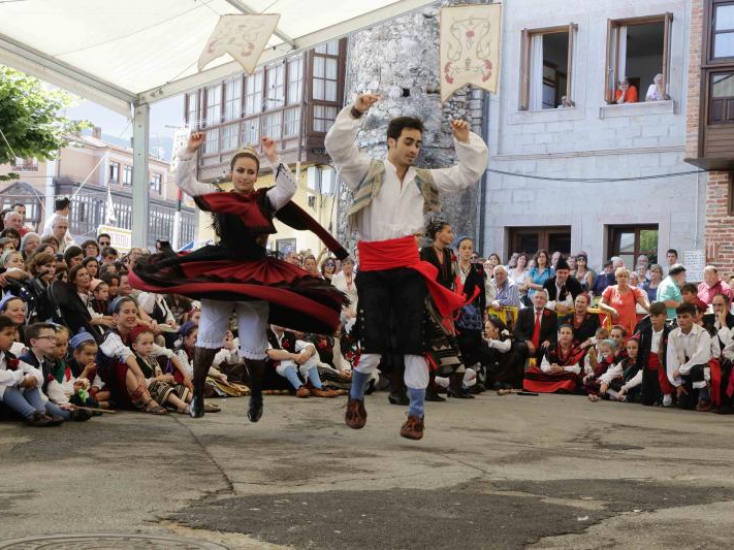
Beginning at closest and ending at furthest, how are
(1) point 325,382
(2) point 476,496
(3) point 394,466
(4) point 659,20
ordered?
(2) point 476,496 → (3) point 394,466 → (1) point 325,382 → (4) point 659,20

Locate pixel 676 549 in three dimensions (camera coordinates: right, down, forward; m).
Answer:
(1.01, 0.89, 3.75)

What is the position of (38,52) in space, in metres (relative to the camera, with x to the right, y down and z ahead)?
(-3.46, -2.35, 12.19)

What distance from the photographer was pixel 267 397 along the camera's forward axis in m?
10.4

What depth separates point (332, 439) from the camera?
22.6ft

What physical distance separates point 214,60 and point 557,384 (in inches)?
213

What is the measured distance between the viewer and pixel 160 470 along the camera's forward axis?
5.28m

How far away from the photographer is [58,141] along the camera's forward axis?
21090mm

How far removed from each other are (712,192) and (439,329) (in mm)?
15098

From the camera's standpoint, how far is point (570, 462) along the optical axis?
241 inches

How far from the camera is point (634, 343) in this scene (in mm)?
12486

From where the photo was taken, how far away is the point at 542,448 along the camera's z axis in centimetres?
691

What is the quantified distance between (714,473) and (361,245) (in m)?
2.36

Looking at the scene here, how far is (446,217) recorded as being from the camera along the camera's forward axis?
23613mm

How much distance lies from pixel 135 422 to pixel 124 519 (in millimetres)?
3472

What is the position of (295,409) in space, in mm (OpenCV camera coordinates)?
(-572, 1078, 9270)

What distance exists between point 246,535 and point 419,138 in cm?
336

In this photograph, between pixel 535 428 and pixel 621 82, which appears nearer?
pixel 535 428

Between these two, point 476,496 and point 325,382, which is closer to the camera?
point 476,496

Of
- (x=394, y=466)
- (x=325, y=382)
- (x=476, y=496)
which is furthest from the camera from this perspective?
(x=325, y=382)

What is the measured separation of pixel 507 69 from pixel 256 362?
58.7ft

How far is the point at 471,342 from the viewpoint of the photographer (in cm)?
1213

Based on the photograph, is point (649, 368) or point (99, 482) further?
point (649, 368)
